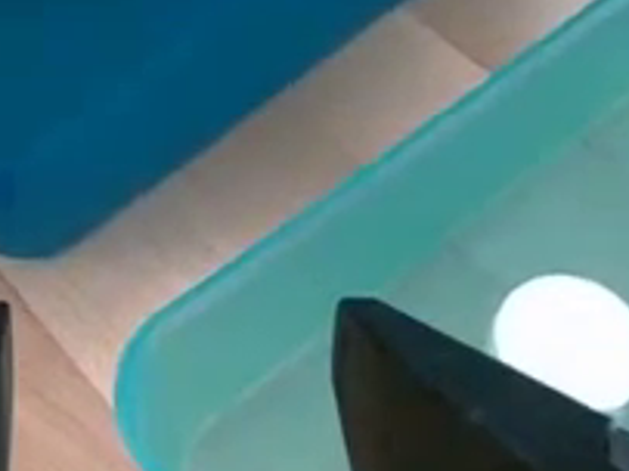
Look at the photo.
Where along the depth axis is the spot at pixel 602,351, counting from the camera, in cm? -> 19.3 cm.
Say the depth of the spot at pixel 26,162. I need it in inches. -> 7.9 in.
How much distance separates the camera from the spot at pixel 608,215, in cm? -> 28.1 cm.
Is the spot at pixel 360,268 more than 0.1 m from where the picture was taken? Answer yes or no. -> Yes.
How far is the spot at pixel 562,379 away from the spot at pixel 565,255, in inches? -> 3.5 in.
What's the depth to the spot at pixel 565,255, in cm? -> 27.5 cm.
